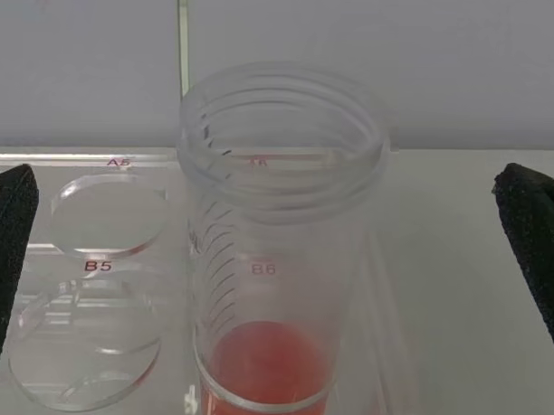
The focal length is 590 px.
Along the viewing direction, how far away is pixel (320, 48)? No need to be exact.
264 millimetres

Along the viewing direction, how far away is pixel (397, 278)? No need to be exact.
254 millimetres

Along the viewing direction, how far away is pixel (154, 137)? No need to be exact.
284 millimetres

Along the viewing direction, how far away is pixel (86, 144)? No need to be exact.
282 millimetres

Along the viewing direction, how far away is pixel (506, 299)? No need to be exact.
251 millimetres

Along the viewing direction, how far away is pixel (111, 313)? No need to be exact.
204 millimetres

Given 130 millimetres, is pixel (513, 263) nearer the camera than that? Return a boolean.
false

